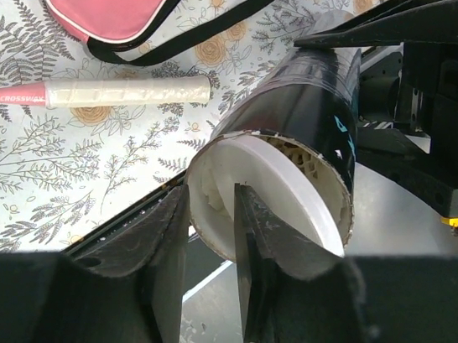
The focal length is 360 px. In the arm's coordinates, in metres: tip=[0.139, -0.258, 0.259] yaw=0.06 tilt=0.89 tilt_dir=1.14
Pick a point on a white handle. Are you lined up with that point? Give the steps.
White handle: at (116, 91)
Where the gripper would land, going straight down: (215, 190)
Gap right in the image ≈ 0.014 m (measured in the arm's xy plane; from this camera angle, the point appears left of the landing spot)
Gap up in the image ≈ 0.046 m
Image right, in the arm's axes = (cos(yaw), sin(yaw)) = (cos(0.06), sin(0.06)) = (0.998, 0.060)
Image up, in the arm's axes = (-sin(yaw), cos(yaw)) = (-0.060, 0.998)
Move = gap right × image right + gap up × image up = 0.014 × (0.998, 0.060) + 0.046 × (-0.060, 0.998) = (0.011, 0.047) m
Target = tip + move = (0.139, -0.258) + (0.011, 0.047) = (0.150, -0.211) m
Distance to move = √(0.011² + 0.047²) = 0.048 m
Lined up (within 0.02 m)? 0.048 ≥ 0.02, so no
